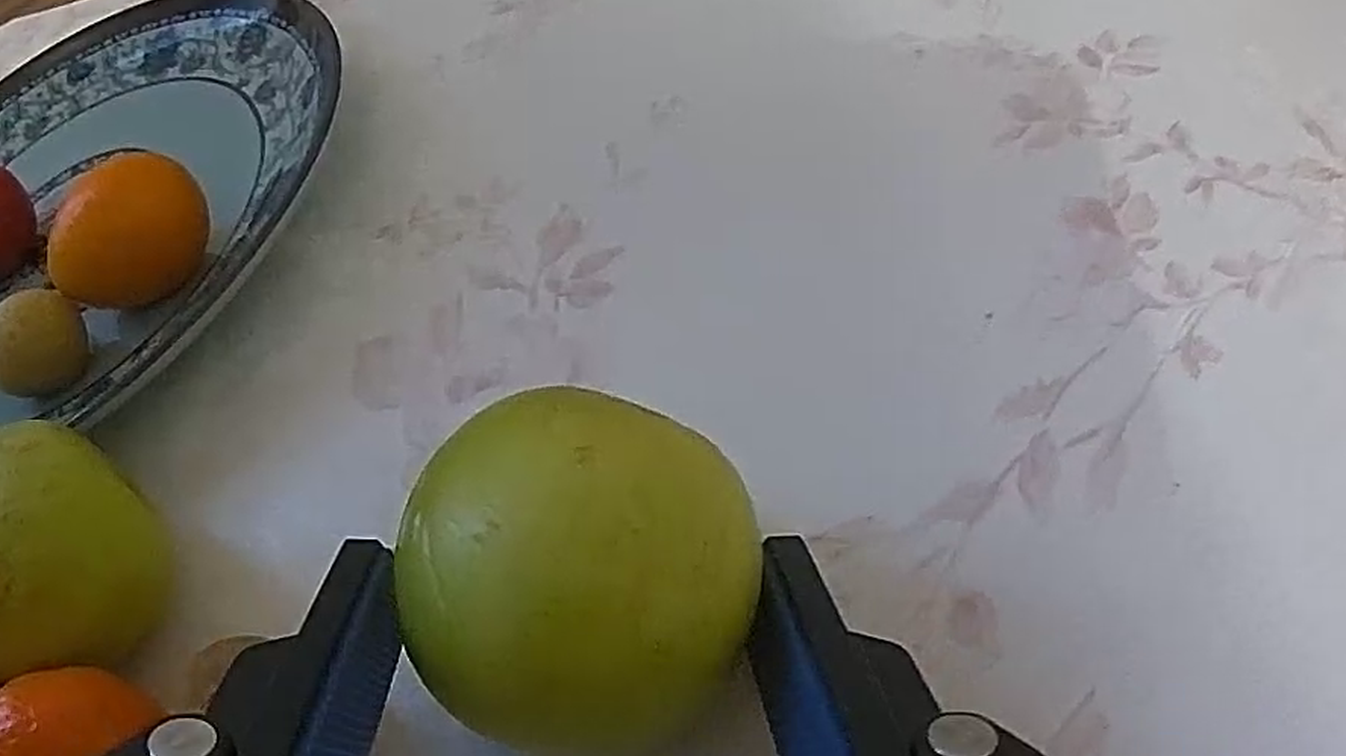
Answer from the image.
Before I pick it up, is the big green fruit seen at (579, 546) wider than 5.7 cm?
No
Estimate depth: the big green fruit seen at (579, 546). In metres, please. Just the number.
0.097
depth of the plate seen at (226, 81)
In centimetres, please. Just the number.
24.2
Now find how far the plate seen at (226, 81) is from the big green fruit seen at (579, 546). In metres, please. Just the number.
0.197
